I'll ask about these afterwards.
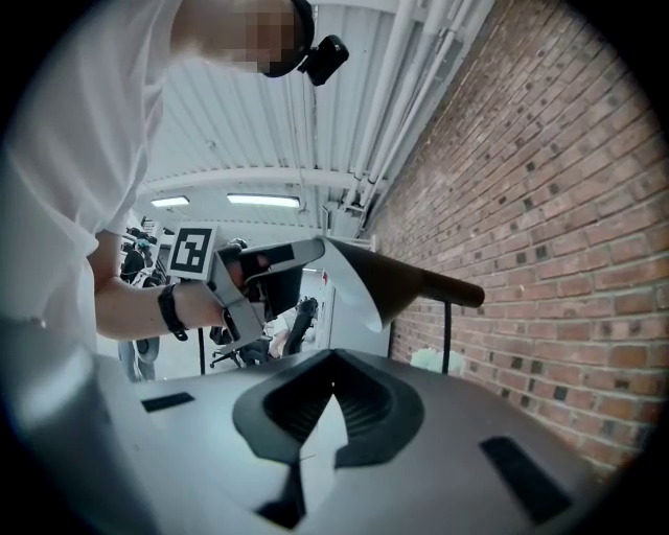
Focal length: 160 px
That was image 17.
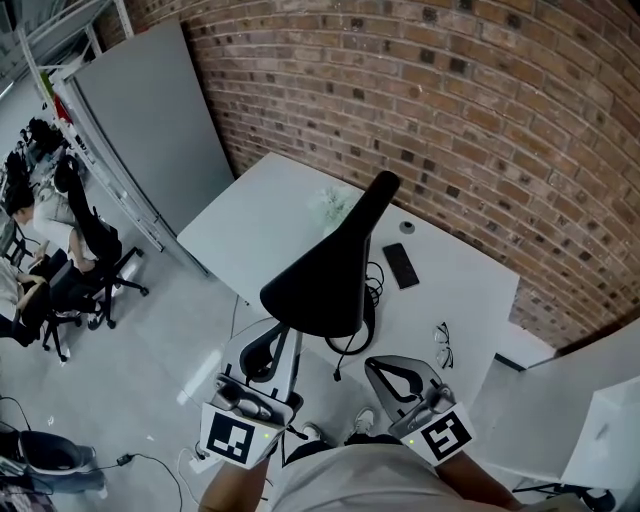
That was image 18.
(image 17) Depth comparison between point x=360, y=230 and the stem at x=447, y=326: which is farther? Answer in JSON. {"estimate": "point x=360, y=230"}
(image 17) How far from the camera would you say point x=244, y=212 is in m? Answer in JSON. {"estimate_m": 3.22}
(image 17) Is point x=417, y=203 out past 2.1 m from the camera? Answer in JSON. {"estimate": false}
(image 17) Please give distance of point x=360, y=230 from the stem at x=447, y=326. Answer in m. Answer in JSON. {"estimate_m": 2.86}
